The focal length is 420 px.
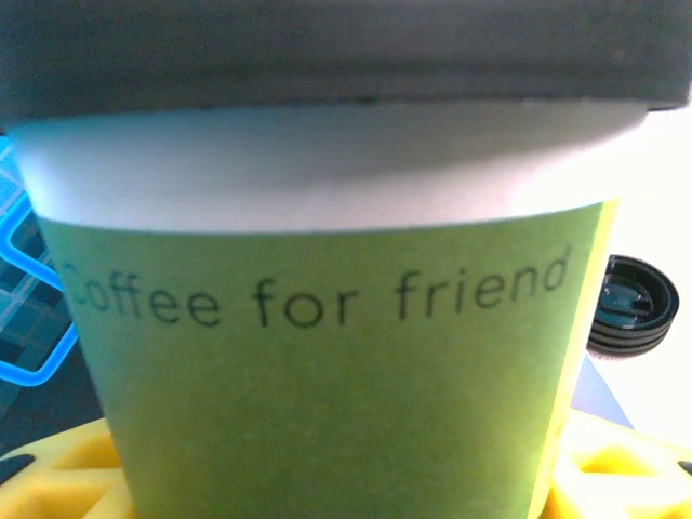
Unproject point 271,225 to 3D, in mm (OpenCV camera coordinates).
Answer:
(-7, -3, 41)

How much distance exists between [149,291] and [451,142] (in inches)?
1.34

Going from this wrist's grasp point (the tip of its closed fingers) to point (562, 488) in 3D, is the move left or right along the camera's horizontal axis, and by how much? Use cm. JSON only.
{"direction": "right", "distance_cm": 2.8}

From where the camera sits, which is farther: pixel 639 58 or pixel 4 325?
pixel 4 325

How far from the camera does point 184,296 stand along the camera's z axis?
0.04 meters

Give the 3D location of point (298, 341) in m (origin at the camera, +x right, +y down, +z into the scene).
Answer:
(-0.005, 0.009, 0.044)

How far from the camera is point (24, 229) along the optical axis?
499 millimetres

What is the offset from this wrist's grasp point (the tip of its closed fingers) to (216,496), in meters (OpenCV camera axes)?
(-0.017, -0.005, -0.042)

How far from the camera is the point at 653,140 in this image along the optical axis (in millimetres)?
514

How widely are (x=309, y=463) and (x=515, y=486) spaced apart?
0.090 feet

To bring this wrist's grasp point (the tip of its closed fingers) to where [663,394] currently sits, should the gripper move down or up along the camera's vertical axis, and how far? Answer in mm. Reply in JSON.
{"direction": "down", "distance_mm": 86}

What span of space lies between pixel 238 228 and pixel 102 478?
0.146 feet

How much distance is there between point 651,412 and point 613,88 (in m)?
0.43

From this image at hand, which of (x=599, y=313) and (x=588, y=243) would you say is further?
(x=599, y=313)

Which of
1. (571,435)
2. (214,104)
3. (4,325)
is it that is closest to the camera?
(214,104)

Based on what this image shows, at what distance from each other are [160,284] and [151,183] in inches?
0.41

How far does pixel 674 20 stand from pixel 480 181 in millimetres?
26

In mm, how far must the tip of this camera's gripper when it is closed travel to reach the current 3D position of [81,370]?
600

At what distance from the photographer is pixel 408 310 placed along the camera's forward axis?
4.4 centimetres

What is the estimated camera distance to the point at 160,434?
50 mm

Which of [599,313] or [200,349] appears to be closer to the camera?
[200,349]

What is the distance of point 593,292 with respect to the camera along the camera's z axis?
0.171 feet

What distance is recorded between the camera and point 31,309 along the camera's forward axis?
0.51 meters

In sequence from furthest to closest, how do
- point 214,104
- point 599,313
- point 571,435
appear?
1. point 599,313
2. point 571,435
3. point 214,104

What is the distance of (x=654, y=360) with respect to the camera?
38.6 cm

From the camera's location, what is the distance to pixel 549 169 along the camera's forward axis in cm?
4.3

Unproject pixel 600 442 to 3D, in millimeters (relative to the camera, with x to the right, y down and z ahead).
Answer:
(42, 30, 68)
